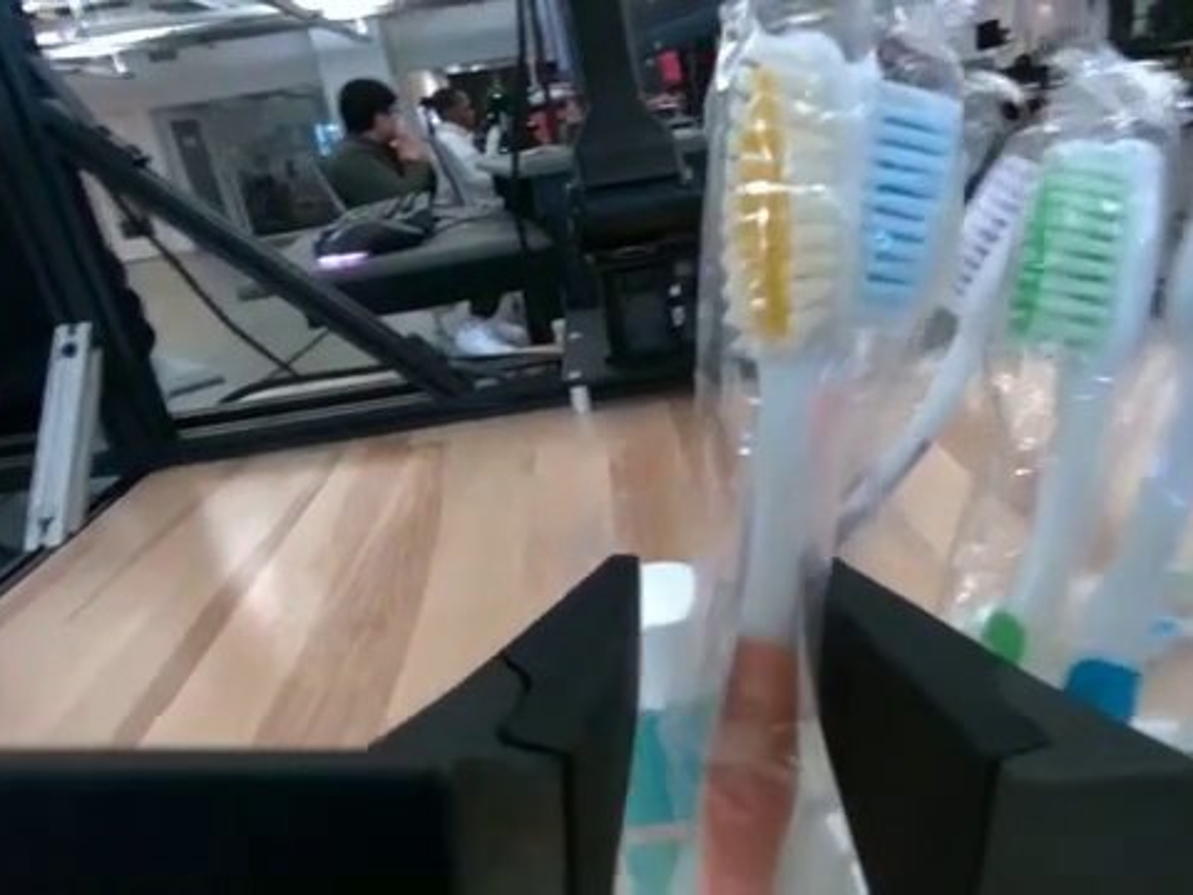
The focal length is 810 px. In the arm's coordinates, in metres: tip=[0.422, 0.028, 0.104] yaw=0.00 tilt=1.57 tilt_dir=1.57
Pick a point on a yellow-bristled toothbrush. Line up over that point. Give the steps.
Yellow-bristled toothbrush: at (776, 249)
Going straight down, the gripper lands: below the image
Error right in the image: about 0.010 m
Error up in the image: about -0.008 m, ignoring height (the point only appears above the landing spot because of the viewpoint)
Image right, in the arm's axes = (cos(yaw), sin(yaw)) = (cos(0.00), sin(0.00)) = (1.000, 0.000)
Image up, in the arm's axes = (-sin(yaw), cos(yaw)) = (0.000, 1.000)
Move = error right * image right + error up * image up = 0.010 * (1.000, 0.000) + (-0.008) * (0.000, 1.000) = (0.010, -0.008) m
Goal = tip + move = (0.422, 0.028) + (0.010, -0.008) = (0.432, 0.020) m
Length of the move = sqrt(0.010^2 + (-0.008)^2) = 0.013 m
Lined up before the move (within 0.02 m)? 0.013 < 0.02, so yes
